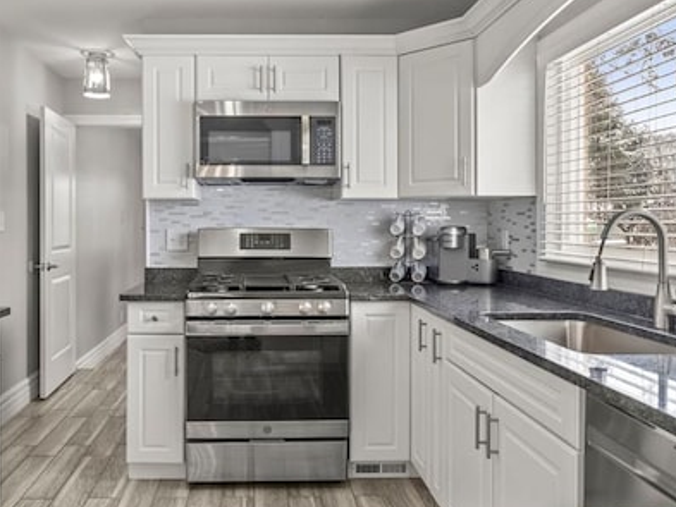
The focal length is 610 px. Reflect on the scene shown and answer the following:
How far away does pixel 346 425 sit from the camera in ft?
9.56

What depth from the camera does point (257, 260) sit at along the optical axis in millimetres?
3406

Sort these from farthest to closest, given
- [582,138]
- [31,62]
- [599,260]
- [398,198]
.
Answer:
[31,62] > [398,198] > [582,138] > [599,260]

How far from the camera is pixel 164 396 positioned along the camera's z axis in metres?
2.86

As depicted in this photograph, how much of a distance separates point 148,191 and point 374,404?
1568mm

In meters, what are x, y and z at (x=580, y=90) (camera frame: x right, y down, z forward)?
(1.05, -0.71, 2.78)

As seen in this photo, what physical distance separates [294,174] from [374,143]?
48cm

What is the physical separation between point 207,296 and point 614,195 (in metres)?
1.77

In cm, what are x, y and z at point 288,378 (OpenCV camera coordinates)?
(-24, 59, 285)

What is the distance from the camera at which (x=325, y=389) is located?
2.88 meters

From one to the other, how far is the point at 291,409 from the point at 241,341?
41 centimetres

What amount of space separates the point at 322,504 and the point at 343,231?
1.48m

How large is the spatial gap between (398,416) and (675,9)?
1.99 m

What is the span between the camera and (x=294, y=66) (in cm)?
319

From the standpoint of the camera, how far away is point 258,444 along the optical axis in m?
2.84

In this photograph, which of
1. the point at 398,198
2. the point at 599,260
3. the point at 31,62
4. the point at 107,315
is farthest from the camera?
the point at 107,315

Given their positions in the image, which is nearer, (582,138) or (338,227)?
(582,138)

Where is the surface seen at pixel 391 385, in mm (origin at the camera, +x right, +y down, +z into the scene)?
(249, 637, 2986)

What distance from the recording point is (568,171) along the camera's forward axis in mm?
2808

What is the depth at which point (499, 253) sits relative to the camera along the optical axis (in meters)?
3.39

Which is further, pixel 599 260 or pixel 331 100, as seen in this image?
pixel 331 100

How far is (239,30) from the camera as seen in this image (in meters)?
3.55

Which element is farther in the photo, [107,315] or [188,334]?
[107,315]
